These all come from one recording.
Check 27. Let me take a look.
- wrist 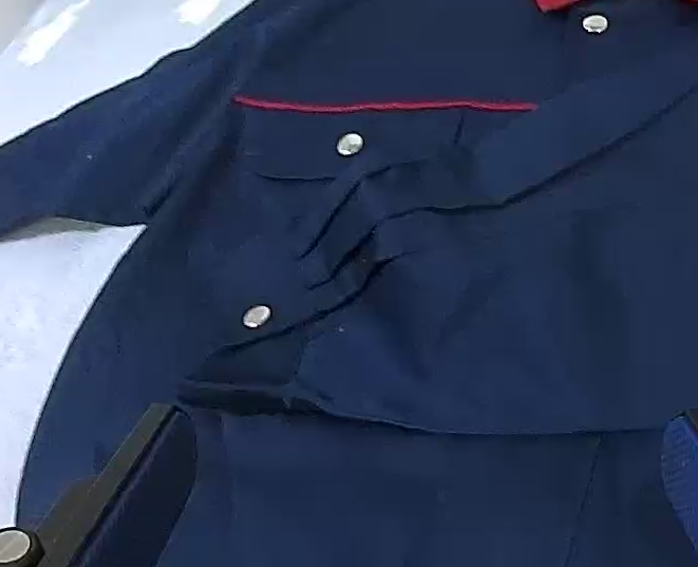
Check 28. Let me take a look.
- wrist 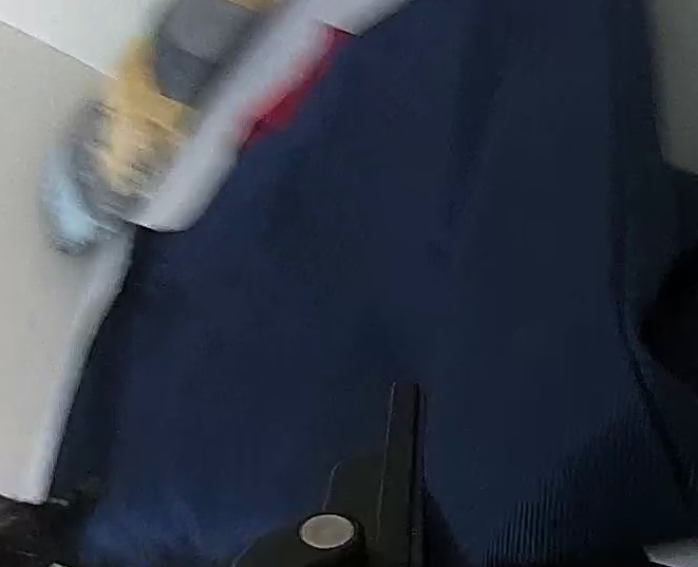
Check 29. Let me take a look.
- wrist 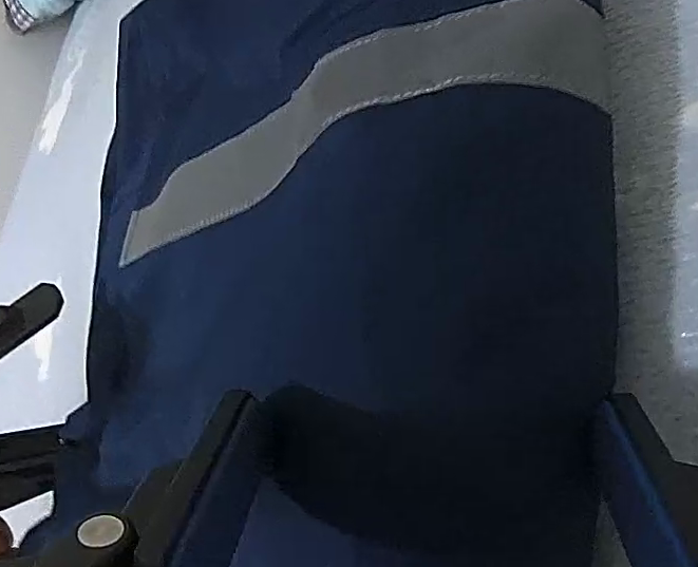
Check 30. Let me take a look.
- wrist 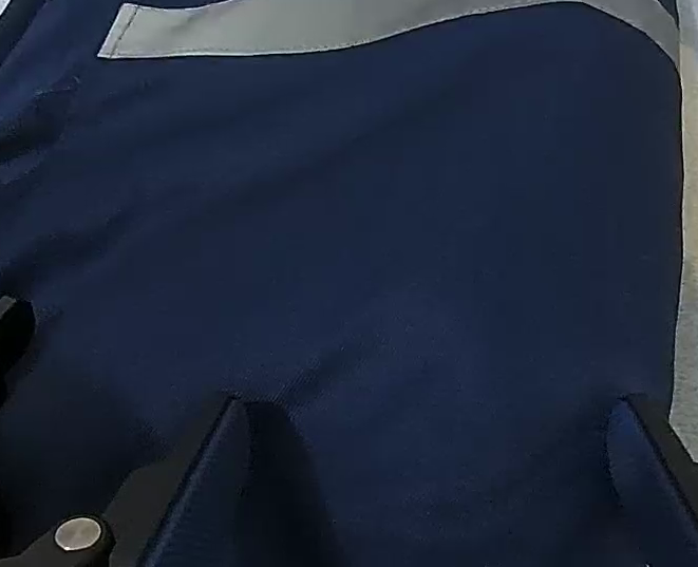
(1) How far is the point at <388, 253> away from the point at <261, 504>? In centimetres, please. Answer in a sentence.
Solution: Taking depth into account, the point at <388, 253> and the point at <261, 504> are 5.8 centimetres apart.
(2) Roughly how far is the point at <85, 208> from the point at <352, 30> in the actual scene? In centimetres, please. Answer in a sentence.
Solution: distance from the point at <85, 208> to the point at <352, 30> is roughly 9.8 centimetres
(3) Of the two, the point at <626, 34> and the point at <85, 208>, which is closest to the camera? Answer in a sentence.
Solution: Of the point at <626, 34> and the point at <85, 208>, the camera is closer to the point at <626, 34>.
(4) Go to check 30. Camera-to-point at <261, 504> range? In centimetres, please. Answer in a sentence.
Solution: Along the camera's viewing axis, the point at <261, 504> is 11.7 centimetres out.
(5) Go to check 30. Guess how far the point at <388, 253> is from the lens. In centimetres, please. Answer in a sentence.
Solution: Looking through the camera, the point at <388, 253> is about 13.8 centimetres away.
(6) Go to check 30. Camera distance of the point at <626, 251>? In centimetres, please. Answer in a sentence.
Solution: Along the camera's viewing axis, the point at <626, 251> is 13.2 centimetres out.
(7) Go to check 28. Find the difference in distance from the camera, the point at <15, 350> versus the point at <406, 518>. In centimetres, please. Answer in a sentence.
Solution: Along the optical axis, the point at <15, 350> is offset behind the point at <406, 518> by 114.3 centimetres.
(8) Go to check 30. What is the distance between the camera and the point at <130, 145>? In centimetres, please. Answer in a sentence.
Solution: From the lens, the point at <130, 145> is about 19.4 centimetres away.
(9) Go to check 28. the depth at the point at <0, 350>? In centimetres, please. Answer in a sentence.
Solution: The point at <0, 350> has a depth from the camera of 121.1 centimetres.
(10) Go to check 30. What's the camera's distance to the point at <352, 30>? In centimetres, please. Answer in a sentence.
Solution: In camera coordinates, the point at <352, 30> has a depth of 18.9 centimetres.
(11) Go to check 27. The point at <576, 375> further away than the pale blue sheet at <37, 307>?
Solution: no
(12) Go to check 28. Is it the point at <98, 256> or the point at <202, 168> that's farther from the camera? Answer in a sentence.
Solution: Between the point at <98, 256> and the point at <202, 168>, the more distant from the lens is the point at <98, 256>.
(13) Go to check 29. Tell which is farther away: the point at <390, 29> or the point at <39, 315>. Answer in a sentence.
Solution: Comparing the point at <390, 29> with the point at <39, 315>, the object at greater depth is the point at <39, 315>.
